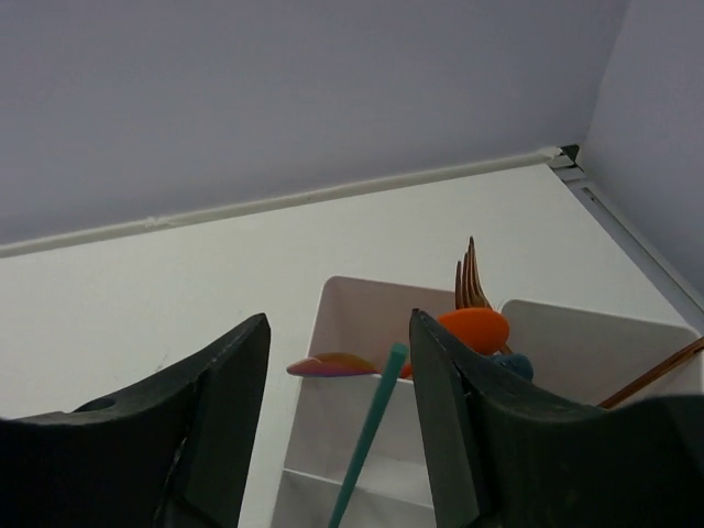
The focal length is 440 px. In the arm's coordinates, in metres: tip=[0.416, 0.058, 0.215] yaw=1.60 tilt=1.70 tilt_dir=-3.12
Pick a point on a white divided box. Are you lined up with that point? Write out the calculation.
White divided box: pixel (331, 441)
Going straight down, the gripper lands at: (377, 514)
Offset right in the picture ≈ -0.019 m
Offset up in the picture ≈ 0.011 m
Picture right, in the arm's axes = (cos(yaw), sin(yaw)) = (cos(1.60), sin(1.60)) = (-0.029, 1.000)
Picture up, in the arm's axes = (-sin(yaw), cos(yaw)) = (-1.000, -0.029)
Move = offset right * picture right + offset up * picture up = -0.019 * (-0.029, 1.000) + 0.011 * (-1.000, -0.029) = (-0.010, -0.019) m
Goal = tip + move = (0.416, 0.058) + (-0.010, -0.019) = (0.406, 0.039) m
Distance to move = sqrt((-0.010)^2 + (-0.019)^2) = 0.021 m
Lined up (within 0.02 m)? 0.021 >= 0.02, so no
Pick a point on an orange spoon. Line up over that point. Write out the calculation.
Orange spoon: pixel (475, 328)
Going straight down, the gripper lands at: (377, 514)
Offset right in the picture ≈ 0.057 m
Offset up in the picture ≈ 0.032 m
Picture right, in the arm's axes = (cos(yaw), sin(yaw)) = (cos(1.60), sin(1.60)) = (-0.029, 1.000)
Picture up, in the arm's axes = (-sin(yaw), cos(yaw)) = (-1.000, -0.029)
Move = offset right * picture right + offset up * picture up = 0.057 * (-0.029, 1.000) + 0.032 * (-1.000, -0.029) = (-0.034, 0.056) m
Goal = tip + move = (0.416, 0.058) + (-0.034, 0.056) = (0.382, 0.114) m
Distance to move = sqrt((-0.034)^2 + 0.056^2) = 0.066 m
Lined up before moving (within 0.02 m)? 0.066 >= 0.02, so no
